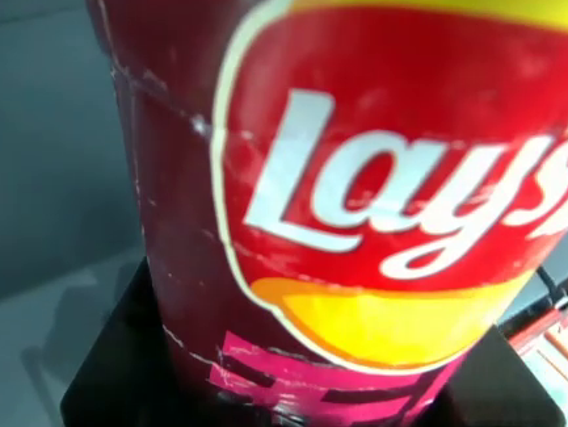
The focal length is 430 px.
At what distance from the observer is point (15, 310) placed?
0.562 feet

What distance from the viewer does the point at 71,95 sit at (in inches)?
8.55

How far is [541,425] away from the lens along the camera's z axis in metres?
0.07

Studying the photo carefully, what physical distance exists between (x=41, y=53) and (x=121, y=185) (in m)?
0.09

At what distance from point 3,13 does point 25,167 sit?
0.300 ft

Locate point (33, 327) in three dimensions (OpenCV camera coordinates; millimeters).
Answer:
(-105, 48, 171)

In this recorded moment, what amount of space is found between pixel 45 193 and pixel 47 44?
0.09 metres

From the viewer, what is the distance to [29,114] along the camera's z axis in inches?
8.14

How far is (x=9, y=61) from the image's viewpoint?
21.5 centimetres

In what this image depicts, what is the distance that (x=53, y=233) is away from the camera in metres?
0.19

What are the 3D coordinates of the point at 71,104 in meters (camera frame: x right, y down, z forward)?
(-0.109, -0.056, 0.215)

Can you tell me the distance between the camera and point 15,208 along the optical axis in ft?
0.62

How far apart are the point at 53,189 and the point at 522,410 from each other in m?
0.20

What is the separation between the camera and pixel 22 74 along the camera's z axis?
0.21 m

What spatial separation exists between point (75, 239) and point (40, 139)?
0.06 m

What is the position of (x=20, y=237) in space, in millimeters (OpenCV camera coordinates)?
(-118, 11, 183)

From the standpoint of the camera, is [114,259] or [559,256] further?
[559,256]

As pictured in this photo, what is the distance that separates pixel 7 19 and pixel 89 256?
5.58 inches

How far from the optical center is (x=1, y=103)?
0.20 meters
